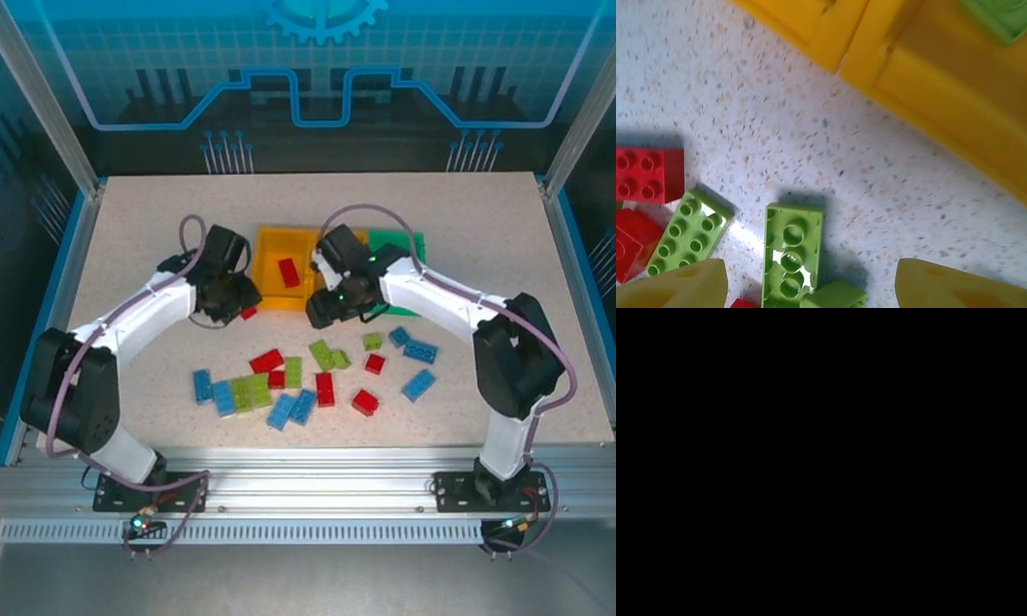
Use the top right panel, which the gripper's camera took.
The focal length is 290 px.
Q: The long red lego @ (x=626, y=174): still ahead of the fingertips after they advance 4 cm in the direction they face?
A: yes
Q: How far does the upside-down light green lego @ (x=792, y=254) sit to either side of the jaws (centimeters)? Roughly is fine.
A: Should be 1 cm left.
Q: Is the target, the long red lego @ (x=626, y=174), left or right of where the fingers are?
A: Looks like left.
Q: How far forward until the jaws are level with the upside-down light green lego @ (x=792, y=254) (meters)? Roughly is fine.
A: 0.06 m along the approach axis.
